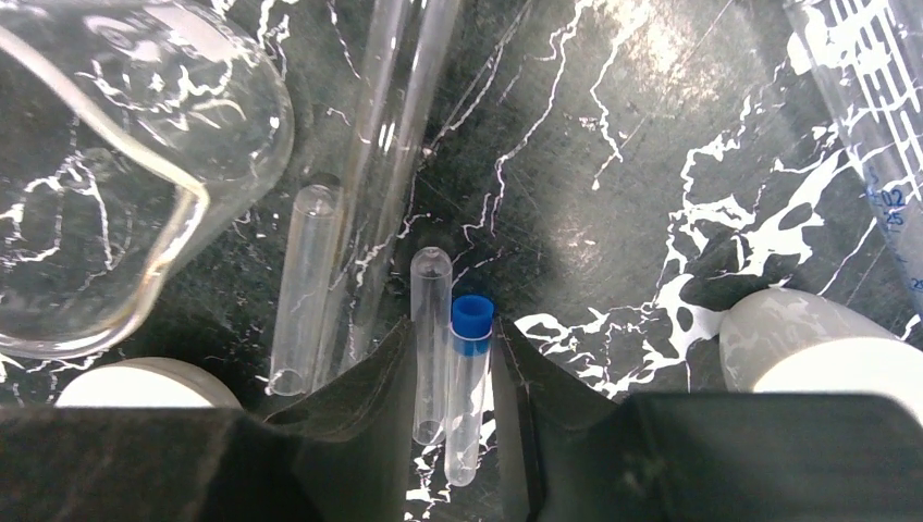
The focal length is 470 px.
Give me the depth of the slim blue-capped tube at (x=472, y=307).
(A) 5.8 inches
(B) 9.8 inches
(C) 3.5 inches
A
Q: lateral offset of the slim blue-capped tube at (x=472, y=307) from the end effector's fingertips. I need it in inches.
right by 0.4 inches
